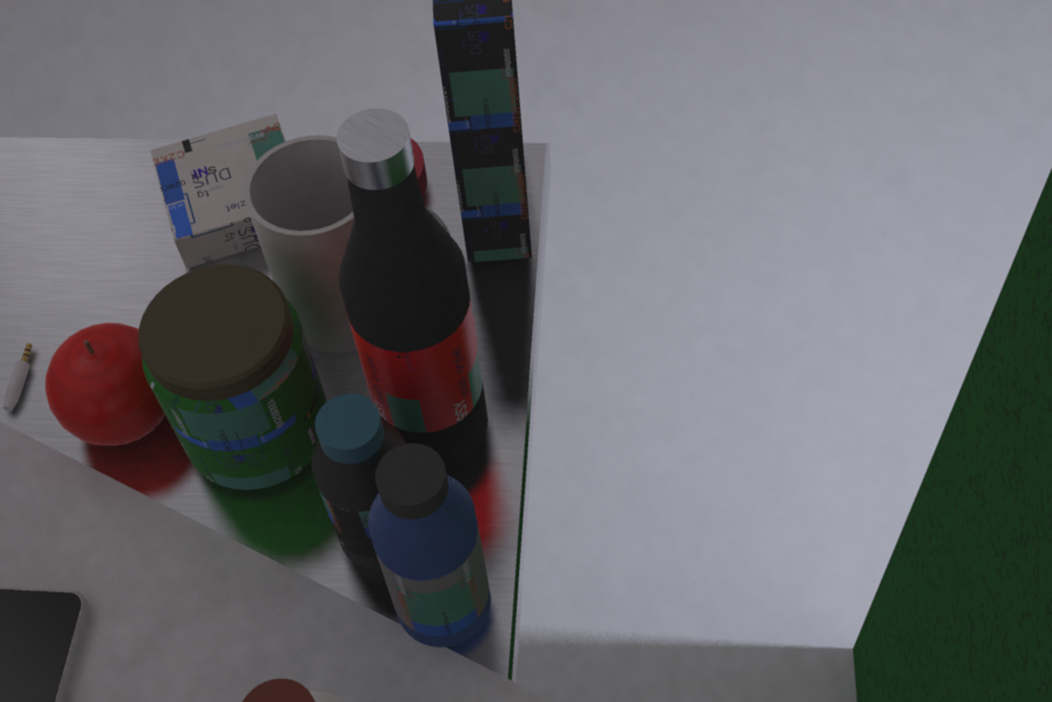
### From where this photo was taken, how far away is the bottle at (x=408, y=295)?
Around 0.597 m

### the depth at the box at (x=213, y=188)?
Around 0.804 m

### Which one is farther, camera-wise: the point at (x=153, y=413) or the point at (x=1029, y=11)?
The point at (x=1029, y=11)

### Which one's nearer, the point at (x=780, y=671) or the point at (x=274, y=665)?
The point at (x=274, y=665)

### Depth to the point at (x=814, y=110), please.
Around 2.029 m

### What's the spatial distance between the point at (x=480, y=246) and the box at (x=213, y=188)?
Around 0.168 m

